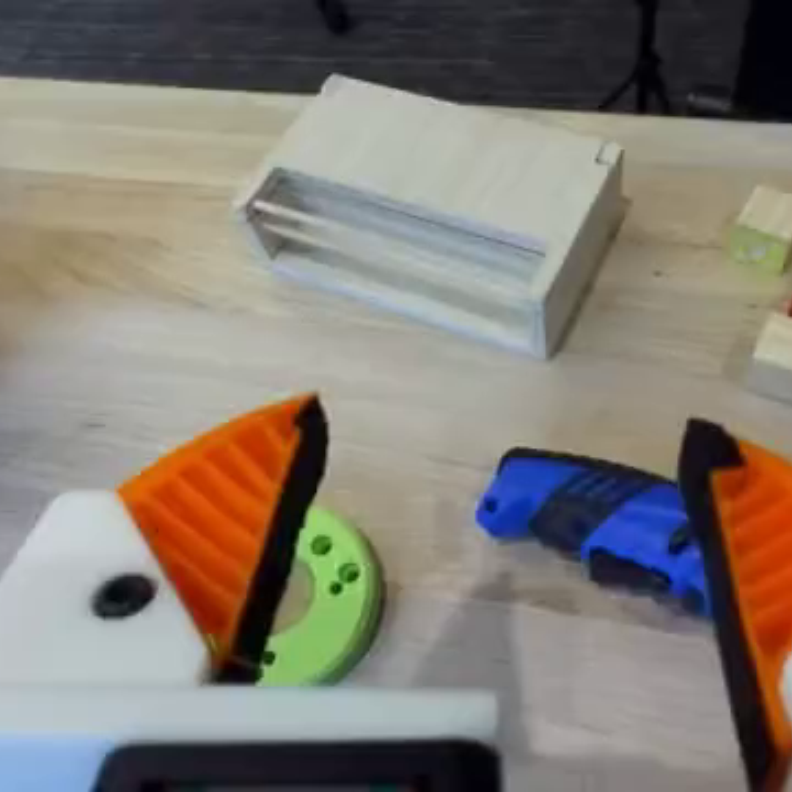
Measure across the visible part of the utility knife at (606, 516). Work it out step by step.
True size ≈ 5.0 cm
Endpoints: (587, 573), (625, 465)
Size in the image = sqrt((625 - 587)^2 + (573 - 465)^2) = 114 px
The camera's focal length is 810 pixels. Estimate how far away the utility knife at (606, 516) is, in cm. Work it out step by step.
Depth = focal length * true size / size in the image = 810 * 5.0 / 114 = 35.5 cm
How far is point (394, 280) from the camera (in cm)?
45.2
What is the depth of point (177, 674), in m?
0.11
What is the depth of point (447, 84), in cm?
188.1
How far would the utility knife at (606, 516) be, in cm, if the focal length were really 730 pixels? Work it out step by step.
Depth = focal length * true size / size in the image = 730 * 5.0 / 114 = 32.0 cm
